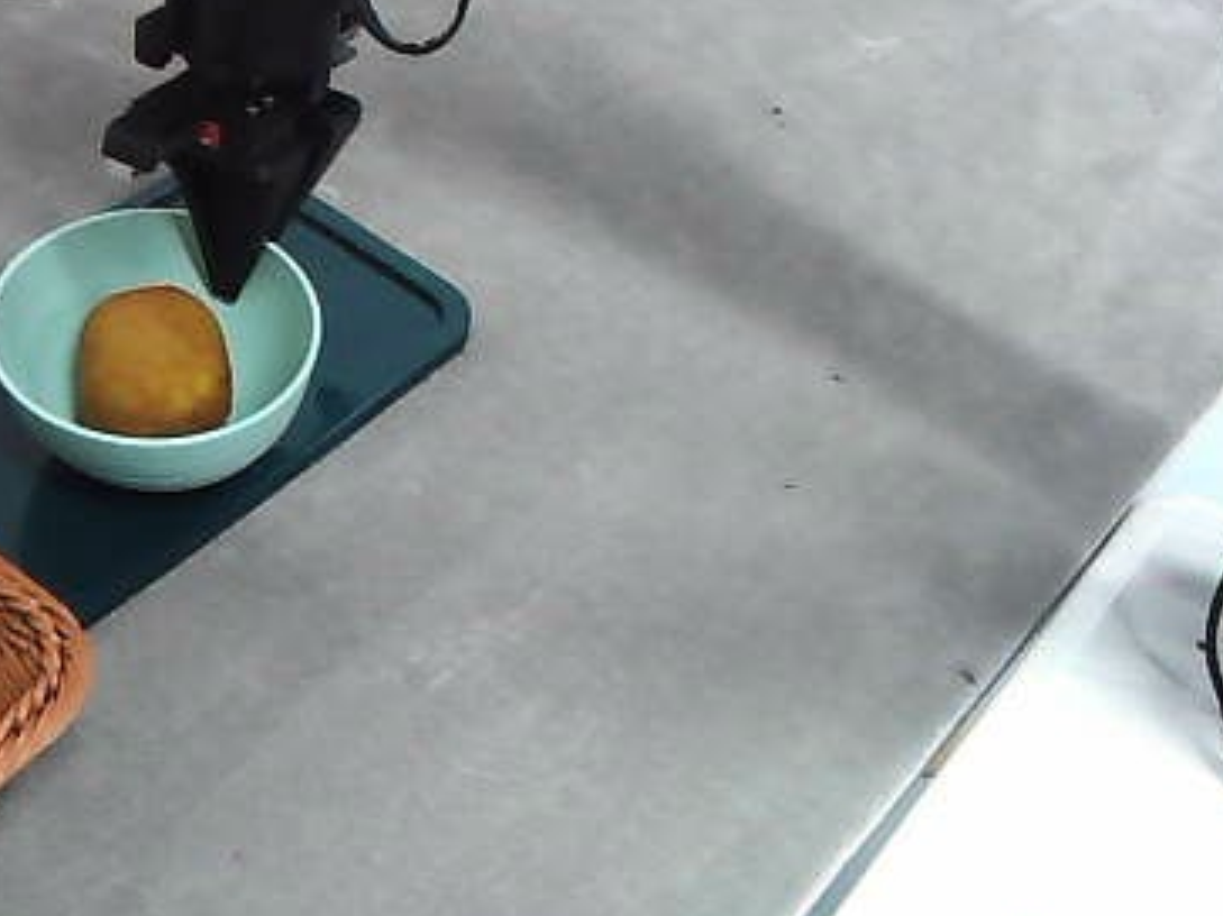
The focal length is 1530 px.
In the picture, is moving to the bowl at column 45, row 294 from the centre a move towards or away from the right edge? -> Away from
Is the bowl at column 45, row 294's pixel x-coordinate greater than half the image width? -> No
